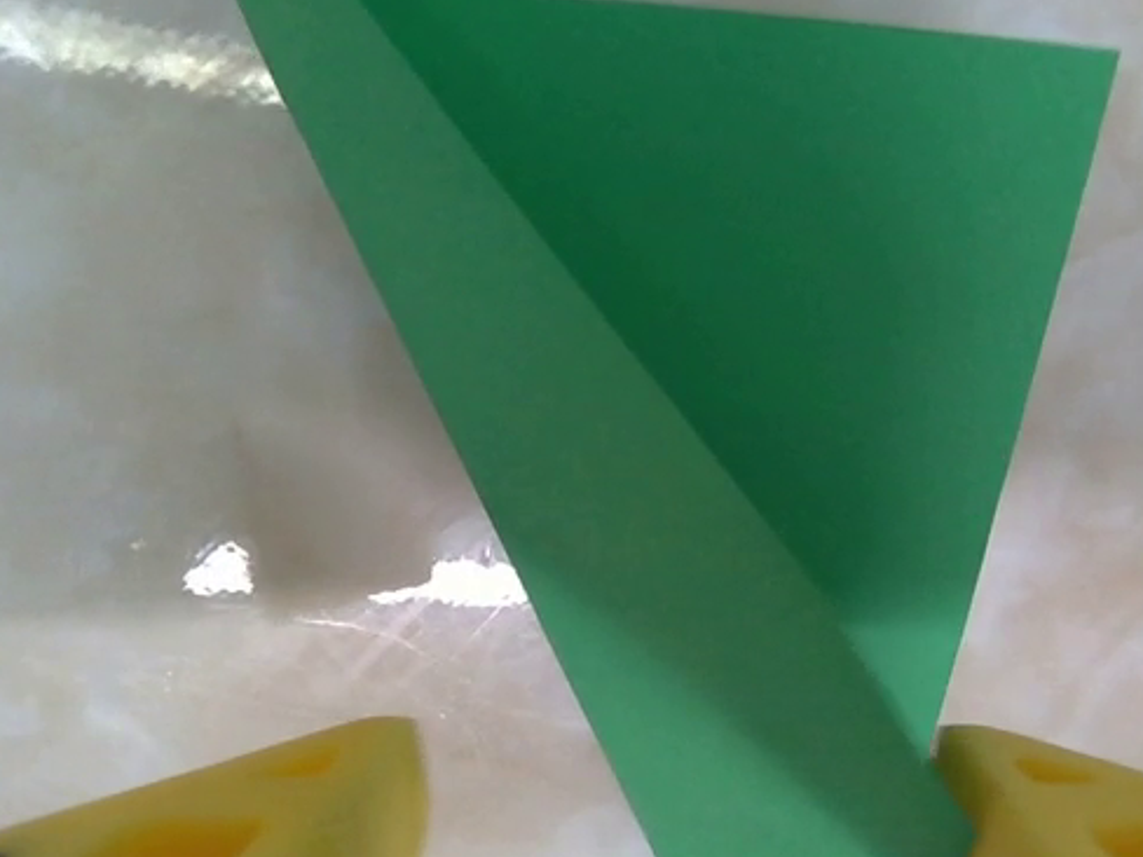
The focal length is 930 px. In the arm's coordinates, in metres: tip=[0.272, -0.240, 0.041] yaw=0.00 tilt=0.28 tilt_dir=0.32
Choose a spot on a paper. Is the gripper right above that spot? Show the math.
Paper: pixel (750, 251)
Going straight down, the gripper lands at: (618, 613)
Error right in the picture ~ 0.015 m
Error up in the picture ~ 0.047 m
Picture right, in the arm's axes = (cos(yaw), sin(yaw)) = (cos(0.00), sin(0.00)) = (1.000, 0.000)
Picture up, in the arm's axes = (-sin(yaw), cos(yaw)) = (0.000, 1.000)
Move = error right * picture right + error up * picture up = 0.015 * (1.000, 0.000) + 0.047 * (0.000, 1.000) = (0.015, 0.047) m
New position = tip + move = (0.272, -0.240) + (0.015, 0.047) = (0.287, -0.193) m
Length of the move = sqrt(0.015**2 + 0.047**2) = 0.049 m
Lined up (within 0.02 m)? 0.049 >= 0.02, so no
